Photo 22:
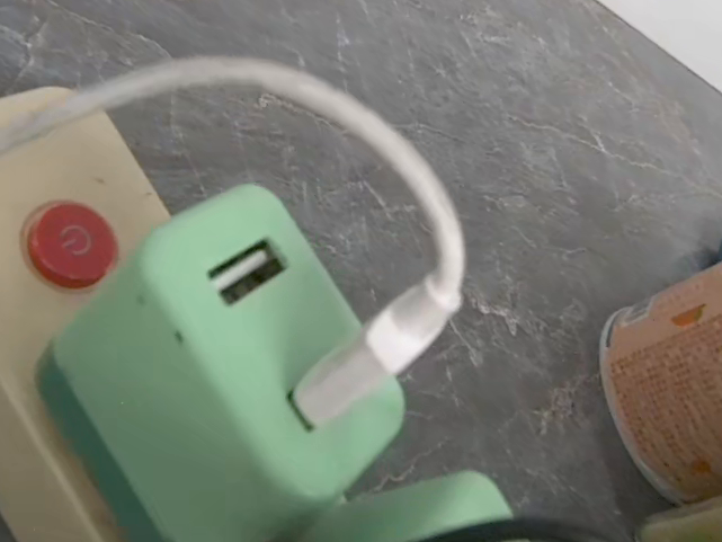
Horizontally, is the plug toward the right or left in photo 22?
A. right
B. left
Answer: B
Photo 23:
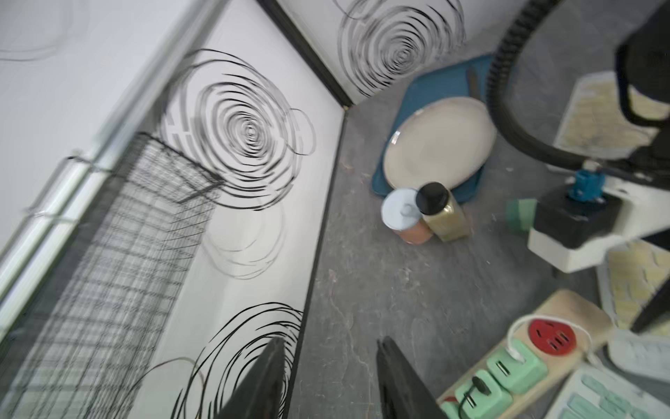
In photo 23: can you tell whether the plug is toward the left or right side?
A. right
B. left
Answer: A
